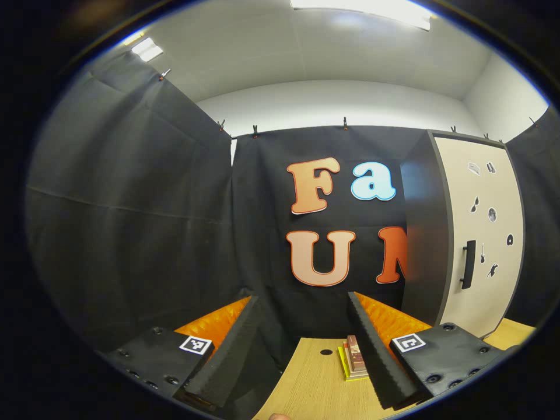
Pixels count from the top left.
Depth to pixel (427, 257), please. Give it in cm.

I'd say 46.5 cm.

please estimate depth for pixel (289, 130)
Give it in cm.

Roughly 113.0 cm.

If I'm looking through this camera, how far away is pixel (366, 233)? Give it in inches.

Looks like 34.0 in.

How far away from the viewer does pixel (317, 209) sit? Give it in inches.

About 37.8 in.

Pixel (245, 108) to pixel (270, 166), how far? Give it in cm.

Roughly 156.9 cm in a straight line.

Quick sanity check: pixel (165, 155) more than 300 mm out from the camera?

yes

